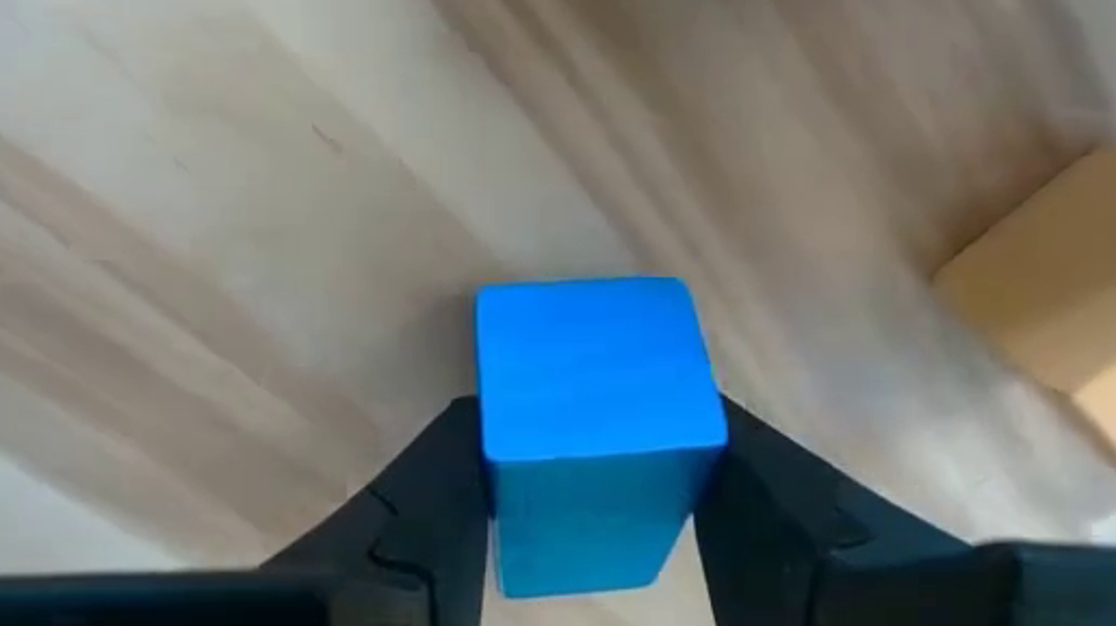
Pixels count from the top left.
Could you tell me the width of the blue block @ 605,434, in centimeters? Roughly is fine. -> 3 cm
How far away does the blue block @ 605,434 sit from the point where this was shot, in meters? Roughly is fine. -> 0.08 m
